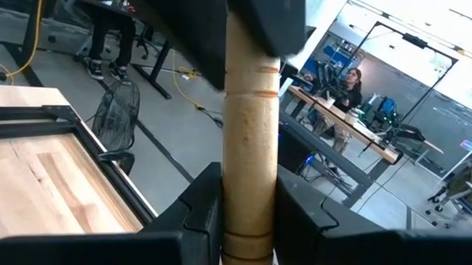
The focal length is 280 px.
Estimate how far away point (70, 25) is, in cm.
329.4
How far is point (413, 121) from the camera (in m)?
3.849
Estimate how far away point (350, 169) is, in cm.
267.0
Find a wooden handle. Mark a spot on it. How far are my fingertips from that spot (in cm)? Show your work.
Where the fingertips would meet: at (248, 173), depth ~ 10.9 cm
Wooden handle: at (252, 82), depth ~ 8.4 cm
Ahead = object depth - fingertip depth = 8.4 - 10.9 = -2.5 cm
Right of the fingertips ~ -0.1 cm
Down from the fingertips ~ -3.2 cm
Straight-line distance = sqrt(ahead**2 + right**2 + down**2) = sqrt((-2.5)**2 + (-0.1)**2 + (-3.2)**2) = 4.1 cm
